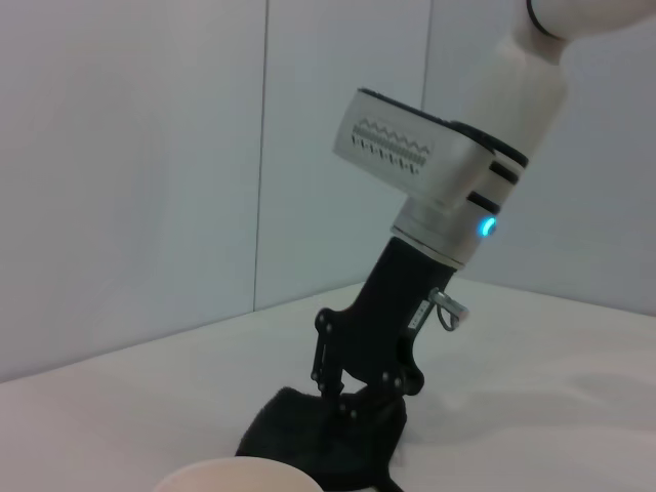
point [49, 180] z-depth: 53.7 centimeters
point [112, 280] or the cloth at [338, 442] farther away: point [112, 280]
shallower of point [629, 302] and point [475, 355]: point [475, 355]
